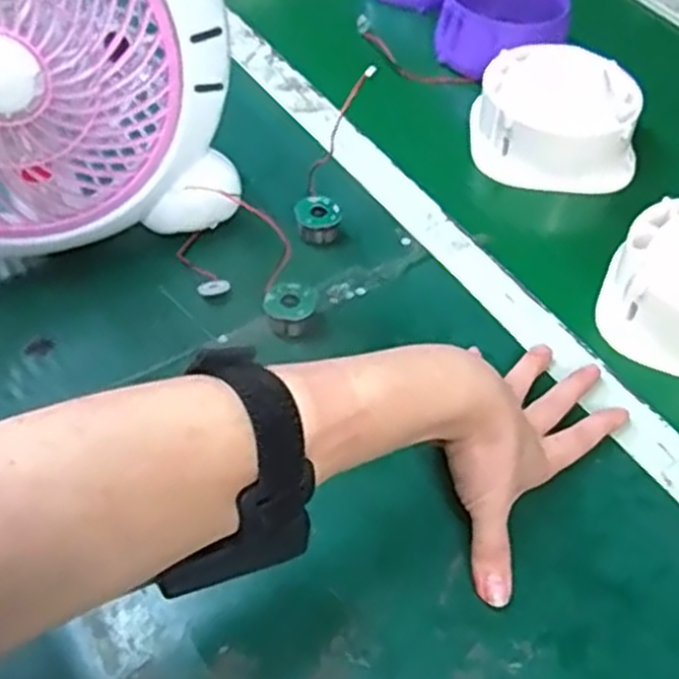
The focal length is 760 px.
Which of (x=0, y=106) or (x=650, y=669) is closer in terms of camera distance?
(x=650, y=669)

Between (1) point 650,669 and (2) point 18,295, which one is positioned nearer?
(1) point 650,669

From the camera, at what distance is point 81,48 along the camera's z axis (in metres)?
0.456

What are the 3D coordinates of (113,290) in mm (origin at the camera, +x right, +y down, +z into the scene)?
(-144, -29, 525)

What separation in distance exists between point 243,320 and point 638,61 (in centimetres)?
63.5

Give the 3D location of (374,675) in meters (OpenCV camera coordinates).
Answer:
(0.016, 0.163, 0.354)

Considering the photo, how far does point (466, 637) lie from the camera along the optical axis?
363 mm

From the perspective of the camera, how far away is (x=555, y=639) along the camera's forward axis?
14.15 inches

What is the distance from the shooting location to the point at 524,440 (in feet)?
1.228

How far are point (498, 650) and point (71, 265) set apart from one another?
374 mm

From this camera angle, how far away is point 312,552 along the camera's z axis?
1.290 ft

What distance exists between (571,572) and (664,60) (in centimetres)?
70.0

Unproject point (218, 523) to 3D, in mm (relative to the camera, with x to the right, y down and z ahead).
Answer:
(-45, 70, 290)

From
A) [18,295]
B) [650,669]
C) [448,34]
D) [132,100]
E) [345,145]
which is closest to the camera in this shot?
[650,669]

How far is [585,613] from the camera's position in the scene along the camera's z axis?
1.210ft

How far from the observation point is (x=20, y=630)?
0.250 meters

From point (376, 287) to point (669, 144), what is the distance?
561 millimetres

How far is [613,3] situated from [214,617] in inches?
32.46

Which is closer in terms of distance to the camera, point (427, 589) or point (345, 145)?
point (427, 589)

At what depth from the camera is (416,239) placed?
1.834ft

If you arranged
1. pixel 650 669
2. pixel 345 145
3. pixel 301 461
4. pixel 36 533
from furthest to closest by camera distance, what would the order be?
1. pixel 345 145
2. pixel 650 669
3. pixel 301 461
4. pixel 36 533

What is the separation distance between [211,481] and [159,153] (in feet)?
0.935

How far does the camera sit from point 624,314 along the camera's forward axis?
506 millimetres
